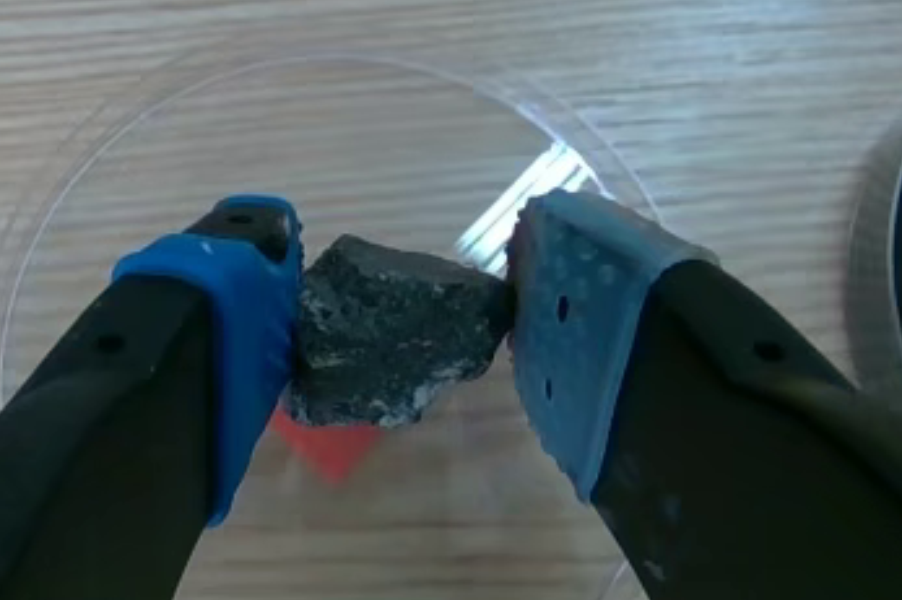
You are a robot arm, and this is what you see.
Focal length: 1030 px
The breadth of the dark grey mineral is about 27 millimetres.
